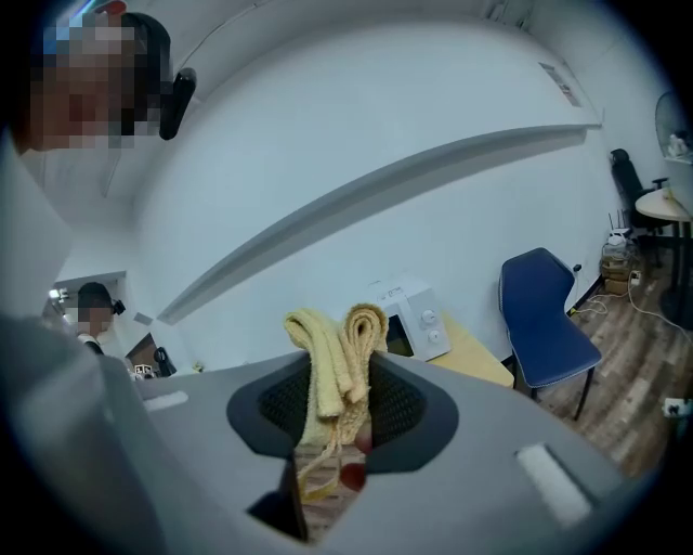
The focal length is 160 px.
estimated depth of the spot at (x=208, y=330): 120.6 cm
range to the spot at (x=416, y=258): 84.8 cm
the cloth at (x=334, y=357) depth (from camera): 8.6 cm
farther target (the spot at (x=374, y=249), the microwave at (x=412, y=318)): The spot at (x=374, y=249)
the spot at (x=298, y=167) / the microwave at (x=412, y=318) distance: 86.1 cm
